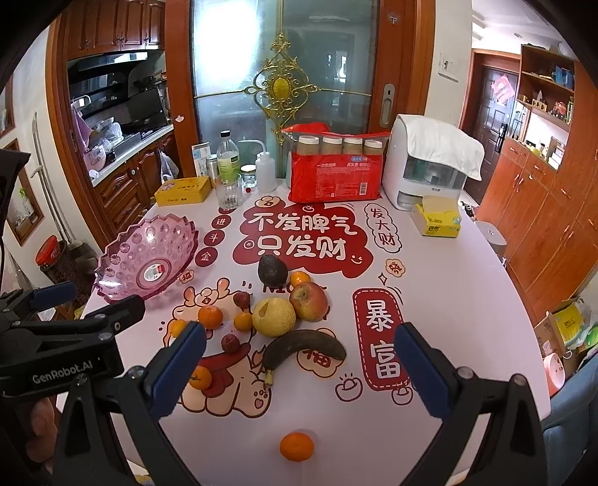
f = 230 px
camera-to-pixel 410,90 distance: 20.7 in
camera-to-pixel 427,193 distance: 23.0 in
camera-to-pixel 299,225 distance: 23.3 in
